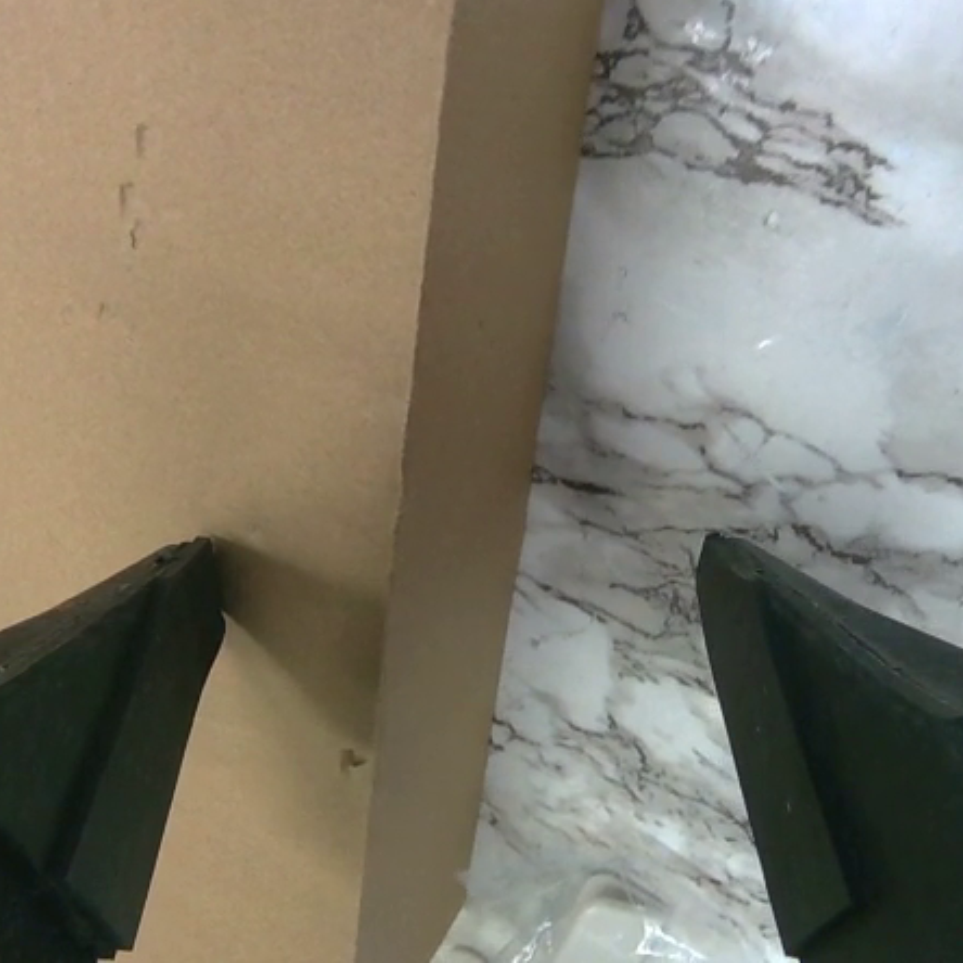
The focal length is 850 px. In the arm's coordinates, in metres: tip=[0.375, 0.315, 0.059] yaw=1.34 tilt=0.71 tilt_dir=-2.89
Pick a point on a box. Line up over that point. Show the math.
Box: pixel (181, 215)
Where the gripper would land: (469, 553)
Error right in the image ≈ -0.038 m
Error up in the image ≈ 0.059 m
Image right, in the arm's axes = (cos(yaw), sin(yaw)) = (cos(1.34), sin(1.34)) = (0.229, 0.973)
Image up, in the arm's axes = (-sin(yaw), cos(yaw)) = (-0.973, 0.229)
Move = error right × image right + error up × image up = -0.038 × (0.229, 0.973) + 0.059 × (-0.973, 0.229) = (-0.066, -0.023) m
Target = tip + move = (0.375, 0.315) + (-0.066, -0.023) = (0.309, 0.292) m
Distance to move = √((-0.066)² + (-0.023)²) = 0.070 m
Already lined up (within 0.02 m)? 0.070 ≥ 0.02, so no
